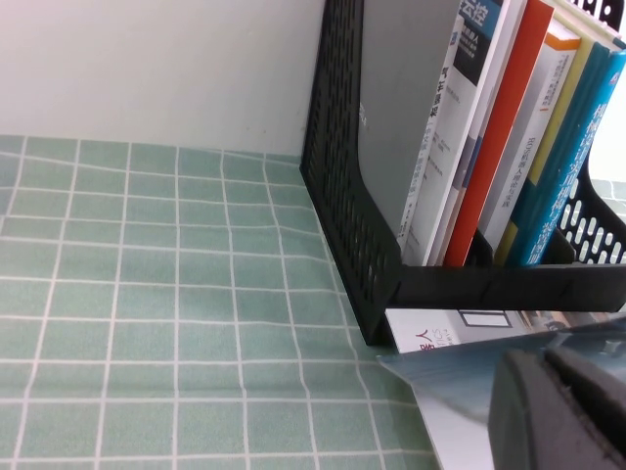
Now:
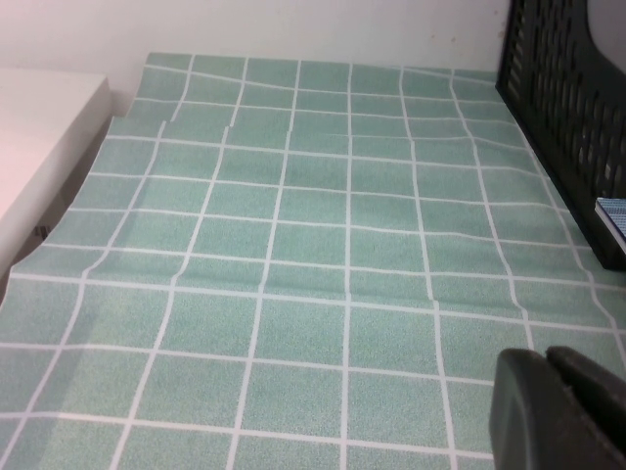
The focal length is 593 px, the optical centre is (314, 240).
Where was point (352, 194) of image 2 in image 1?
[180, 287]
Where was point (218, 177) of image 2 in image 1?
[58, 276]
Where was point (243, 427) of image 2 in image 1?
out of view
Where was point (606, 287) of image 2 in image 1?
[366, 362]
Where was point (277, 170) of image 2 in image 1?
[113, 266]
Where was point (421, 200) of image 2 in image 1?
[236, 290]
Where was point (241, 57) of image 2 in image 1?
[73, 139]
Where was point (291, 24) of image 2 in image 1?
[121, 113]
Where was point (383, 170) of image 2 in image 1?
[206, 261]
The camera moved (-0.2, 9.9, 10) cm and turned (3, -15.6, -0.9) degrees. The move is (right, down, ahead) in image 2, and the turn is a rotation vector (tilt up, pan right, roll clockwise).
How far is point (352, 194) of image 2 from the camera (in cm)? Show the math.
In image 1: (180, 287)
Lens distortion: small
With the camera's turn undone = (180, 287) rotated by (-3, 15.6, 0.9) degrees = (343, 316)
Shift in y = 316 − 194 = 122 px
Pixels from centre = 316 − 240 = 76 px
Depth = (focal length × move down − pixels from centre × move ahead) ÷ shift = (593 × 9.9 − 76 × 10) ÷ 122 = (5870.7 − 760) ÷ 122 = 5110.7 ÷ 122 = 41.9 cm
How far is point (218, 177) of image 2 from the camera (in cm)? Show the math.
In image 1: (58, 276)
Lens distortion: small
With the camera's turn undone = (58, 276) rotated by (-3, 15.6, 0.9) degrees = (232, 301)
Shift in y = 301 − 177 = 124 px
Pixels from centre = 301 − 240 = 61 px
Depth = (focal length × move down − pixels from centre × move ahead) ÷ shift = (593 × 9.9 − 61 × 10) ÷ 124 = (5870.7 − 610) ÷ 124 = 5260.7 ÷ 124 = 42.4 cm
